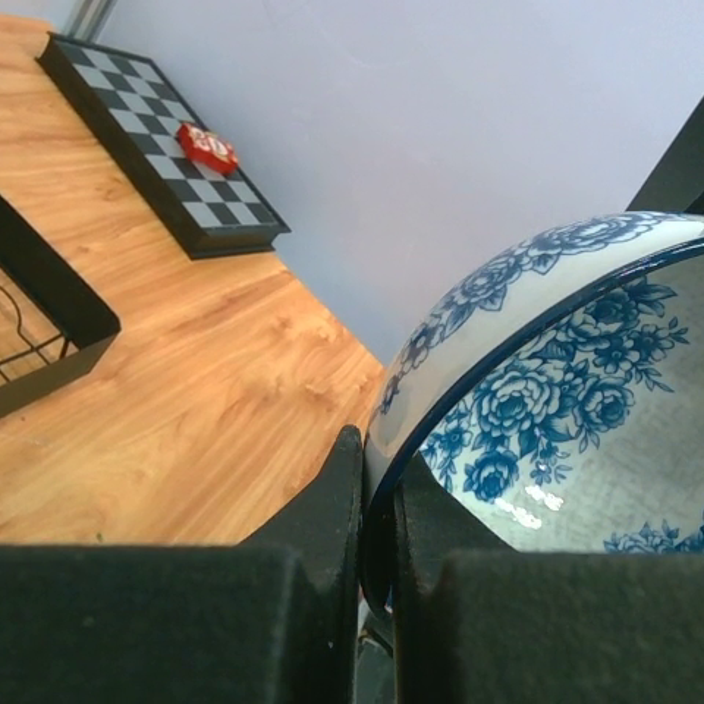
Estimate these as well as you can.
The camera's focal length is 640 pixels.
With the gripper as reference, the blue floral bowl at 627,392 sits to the right.
